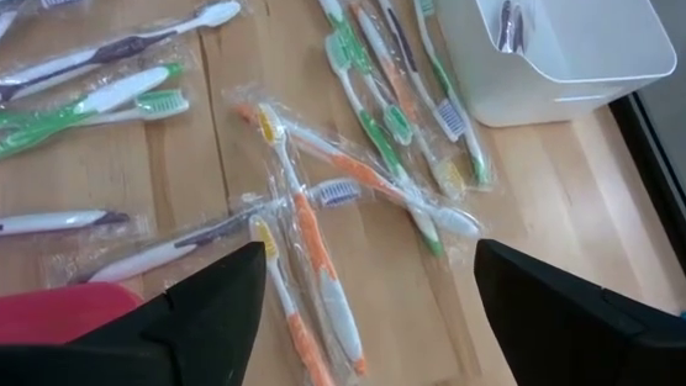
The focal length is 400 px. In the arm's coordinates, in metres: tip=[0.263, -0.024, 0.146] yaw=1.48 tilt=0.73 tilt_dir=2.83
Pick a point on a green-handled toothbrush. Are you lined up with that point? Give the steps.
Green-handled toothbrush: pixel (117, 93)
Spot straight below the gripper: (311, 305)
Offset right in the picture ≈ -0.129 m
Offset up in the picture ≈ 0.125 m
Picture right, in the arm's axes = (cos(yaw), sin(yaw)) = (cos(1.48), sin(1.48)) = (0.091, 0.996)
Picture up, in the arm's axes = (-sin(yaw), cos(yaw)) = (-0.996, 0.091)
Move = offset right × picture right + offset up × picture up = -0.129 × (0.091, 0.996) + 0.125 × (-0.996, 0.091) = (-0.136, -0.117) m
New position = tip + move = (0.263, -0.024) + (-0.136, -0.117) = (0.127, -0.141) m
Distance to move = √((-0.136)² + (-0.117)²) = 0.179 m
Lined up (within 0.02 m)? 0.179 ≥ 0.02, so no
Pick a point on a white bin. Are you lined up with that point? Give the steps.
White bin: pixel (600, 53)
Spot straight below the gripper: (311, 305)
Offset right in the picture ≈ 0.237 m
Offset up in the picture ≈ 0.208 m
Picture right, in the arm's axes = (cos(yaw), sin(yaw)) = (cos(1.48), sin(1.48)) = (0.091, 0.996)
Picture up, in the arm's axes = (-sin(yaw), cos(yaw)) = (-0.996, 0.091)
Move = offset right × picture right + offset up × picture up = 0.237 × (0.091, 0.996) + 0.208 × (-0.996, 0.091) = (-0.186, 0.255) m
New position = tip + move = (0.263, -0.024) + (-0.186, 0.255) = (0.077, 0.231) m
Distance to move = √((-0.186)² + 0.255²) = 0.316 m
Lined up (within 0.02 m)? 0.316 ≥ 0.02, so no
